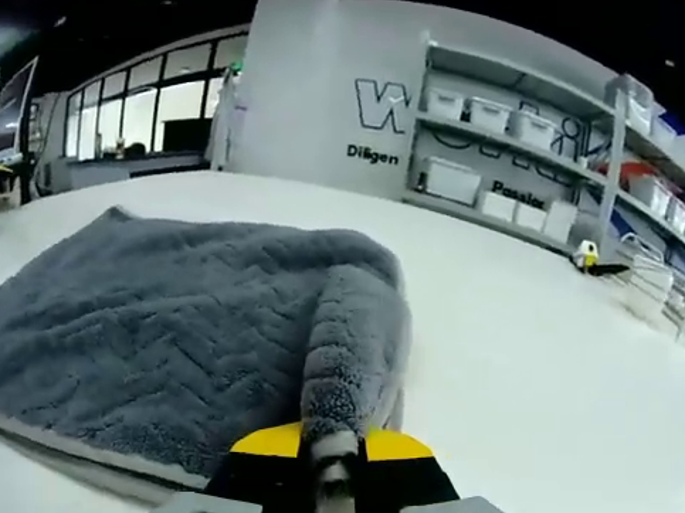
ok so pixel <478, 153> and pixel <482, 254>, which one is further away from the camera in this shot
Pixel <478, 153>.
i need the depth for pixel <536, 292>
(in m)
0.38 m.
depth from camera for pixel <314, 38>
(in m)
2.27 m.
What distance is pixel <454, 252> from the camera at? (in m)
0.48 m.
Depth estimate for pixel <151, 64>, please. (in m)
3.26 m.
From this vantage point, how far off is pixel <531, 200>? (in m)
2.20 m.
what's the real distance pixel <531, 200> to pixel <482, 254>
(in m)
2.22 m.
